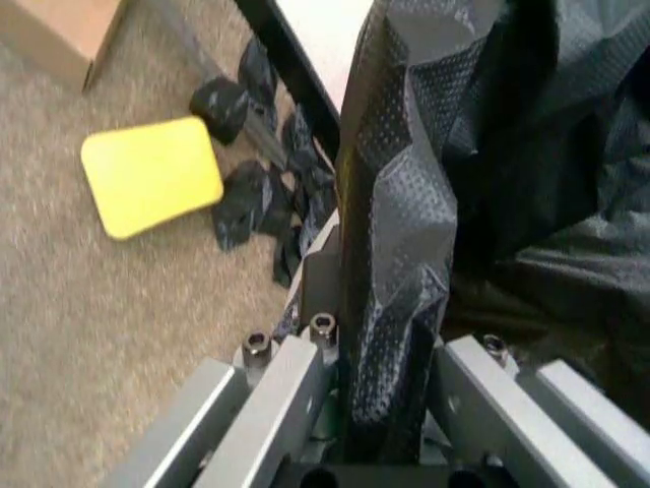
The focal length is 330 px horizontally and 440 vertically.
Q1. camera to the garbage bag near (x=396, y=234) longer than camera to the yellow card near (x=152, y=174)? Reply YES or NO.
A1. NO

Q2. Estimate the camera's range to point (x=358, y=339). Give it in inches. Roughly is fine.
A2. That's 3 in.

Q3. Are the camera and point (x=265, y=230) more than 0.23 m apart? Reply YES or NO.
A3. YES

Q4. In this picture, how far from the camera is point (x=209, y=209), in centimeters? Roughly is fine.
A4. That's 37 cm.

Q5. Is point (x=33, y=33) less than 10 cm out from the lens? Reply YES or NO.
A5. NO

